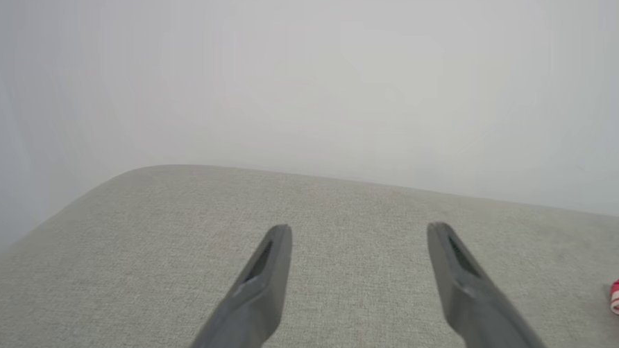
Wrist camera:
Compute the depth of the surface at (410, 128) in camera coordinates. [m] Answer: 0.550 meters
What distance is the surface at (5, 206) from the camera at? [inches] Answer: 25.5 inches
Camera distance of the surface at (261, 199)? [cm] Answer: 40.7 centimeters
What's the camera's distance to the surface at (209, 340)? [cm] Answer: 6.8 centimeters
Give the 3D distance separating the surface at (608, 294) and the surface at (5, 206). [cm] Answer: 87.2 centimeters
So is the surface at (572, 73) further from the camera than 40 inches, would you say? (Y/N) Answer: N
